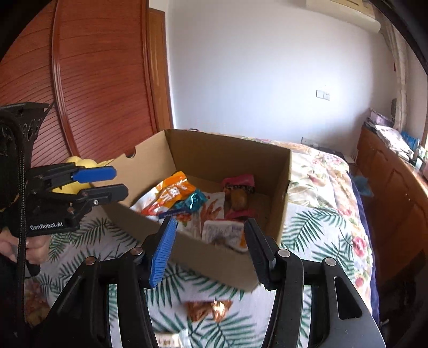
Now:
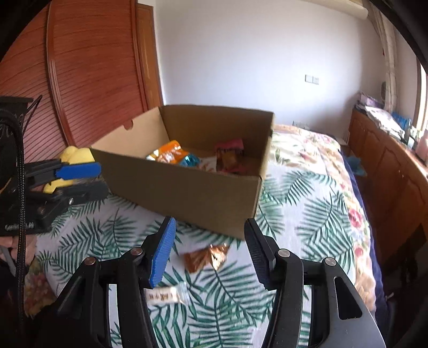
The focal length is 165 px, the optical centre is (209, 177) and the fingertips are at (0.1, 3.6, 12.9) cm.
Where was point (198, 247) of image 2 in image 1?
[201, 298]
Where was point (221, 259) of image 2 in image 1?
[223, 312]
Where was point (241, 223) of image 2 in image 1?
[247, 275]
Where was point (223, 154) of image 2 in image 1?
[232, 191]
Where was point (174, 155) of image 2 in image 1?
[179, 189]
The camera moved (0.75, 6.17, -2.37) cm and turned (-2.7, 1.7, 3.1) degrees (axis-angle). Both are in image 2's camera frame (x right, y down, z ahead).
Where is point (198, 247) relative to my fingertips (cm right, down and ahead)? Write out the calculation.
Same point in image 1: (201, 298)
Lens distortion: too large to triangulate
Depth by eye ~ 22.5 cm
Right of the camera ~ -1.6 cm
Down from the camera ~ 10.1 cm
From the fingertips = (right, down, depth) - fingertips = (-1.6, 10.1, 22.5) - (0.1, 3.6, 12.9) = (-1.7, 6.5, 9.6) cm
Between the fingers? no
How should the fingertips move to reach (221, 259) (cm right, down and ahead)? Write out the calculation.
Same point in image 1: (223, 312)
Lens distortion: too large to triangulate
Depth by eye ~ 19.5 cm
Right of the camera ~ 1.5 cm
Down from the camera ~ 10.6 cm
From the fingertips = (right, down, depth) - fingertips = (1.5, 10.6, 19.5) - (0.1, 3.6, 12.9) = (1.4, 7.0, 6.6) cm
Between the fingers? no
